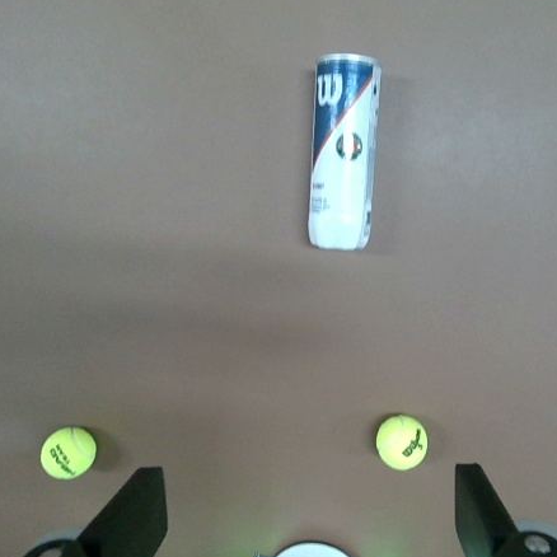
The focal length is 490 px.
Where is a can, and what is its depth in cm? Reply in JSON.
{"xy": [347, 78], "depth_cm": 52.8}
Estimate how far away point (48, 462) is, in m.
0.66
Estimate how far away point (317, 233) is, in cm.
57.7
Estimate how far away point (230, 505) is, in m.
0.73
